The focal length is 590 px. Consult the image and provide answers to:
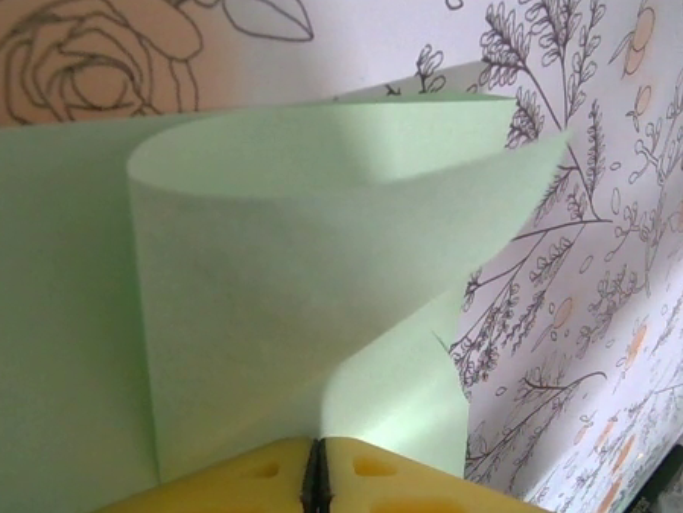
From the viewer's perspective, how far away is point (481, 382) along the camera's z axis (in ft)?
0.447

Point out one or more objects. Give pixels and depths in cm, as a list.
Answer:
- line-drawn rose (37, 31): 4.4 cm

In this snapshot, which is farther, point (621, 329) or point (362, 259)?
point (621, 329)

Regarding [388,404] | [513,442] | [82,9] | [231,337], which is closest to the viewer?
[82,9]

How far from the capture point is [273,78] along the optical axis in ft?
0.203

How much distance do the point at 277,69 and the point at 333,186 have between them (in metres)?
0.016

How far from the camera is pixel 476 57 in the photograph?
8.7 cm

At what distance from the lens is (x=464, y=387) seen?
13.0cm

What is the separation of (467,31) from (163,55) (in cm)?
4.7

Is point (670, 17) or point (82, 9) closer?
point (82, 9)

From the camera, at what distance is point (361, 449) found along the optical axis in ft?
0.274

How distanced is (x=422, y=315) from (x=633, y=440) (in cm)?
26.7

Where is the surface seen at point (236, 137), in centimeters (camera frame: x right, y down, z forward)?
(-1.1, -1.2, 6.1)

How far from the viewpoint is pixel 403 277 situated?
8.5 centimetres

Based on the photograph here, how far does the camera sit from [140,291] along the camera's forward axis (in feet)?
0.196

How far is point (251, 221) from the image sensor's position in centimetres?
6.4

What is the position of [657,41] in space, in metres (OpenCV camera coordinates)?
(0.070, -0.047, 0.134)

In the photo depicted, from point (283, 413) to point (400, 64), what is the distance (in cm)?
4.9
